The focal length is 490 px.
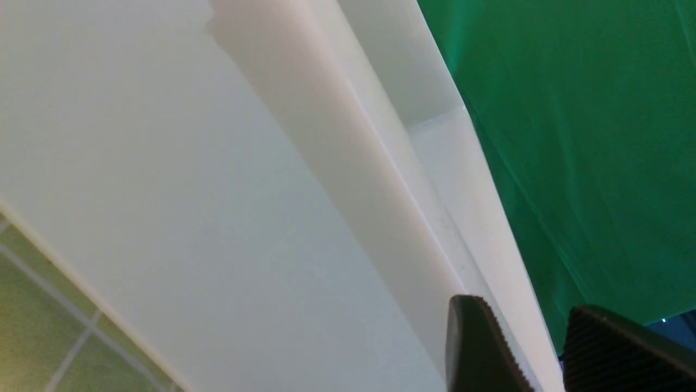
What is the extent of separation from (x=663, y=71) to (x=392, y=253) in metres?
0.611

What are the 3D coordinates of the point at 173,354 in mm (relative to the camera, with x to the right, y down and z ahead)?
(-72, 62, 200)

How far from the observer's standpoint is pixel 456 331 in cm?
10.0

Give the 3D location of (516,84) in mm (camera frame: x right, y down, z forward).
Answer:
(204, -144, 605)

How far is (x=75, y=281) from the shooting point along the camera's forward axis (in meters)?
0.183

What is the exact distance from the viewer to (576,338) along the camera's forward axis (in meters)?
0.113

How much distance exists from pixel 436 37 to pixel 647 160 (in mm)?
330

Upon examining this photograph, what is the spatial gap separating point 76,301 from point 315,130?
133mm

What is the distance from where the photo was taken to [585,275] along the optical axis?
0.760m

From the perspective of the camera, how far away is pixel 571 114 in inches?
24.51

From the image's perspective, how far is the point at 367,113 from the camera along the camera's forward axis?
4.22 inches

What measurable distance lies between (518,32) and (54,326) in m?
0.553

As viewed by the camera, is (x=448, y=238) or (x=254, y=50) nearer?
(x=254, y=50)

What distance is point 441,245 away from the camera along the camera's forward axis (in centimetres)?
12.5

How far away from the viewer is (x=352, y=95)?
10.3 cm

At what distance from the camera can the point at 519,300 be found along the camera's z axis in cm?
31.0

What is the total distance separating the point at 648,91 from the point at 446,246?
600mm

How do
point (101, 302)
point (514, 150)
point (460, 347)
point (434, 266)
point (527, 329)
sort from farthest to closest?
point (514, 150)
point (527, 329)
point (101, 302)
point (434, 266)
point (460, 347)

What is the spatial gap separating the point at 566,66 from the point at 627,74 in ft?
0.247

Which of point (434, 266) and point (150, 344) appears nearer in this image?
point (434, 266)

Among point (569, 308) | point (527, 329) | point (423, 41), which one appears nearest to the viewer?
point (527, 329)

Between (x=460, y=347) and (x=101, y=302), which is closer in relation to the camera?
(x=460, y=347)

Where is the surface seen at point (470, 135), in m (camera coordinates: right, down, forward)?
(0.127, -0.070, 0.522)
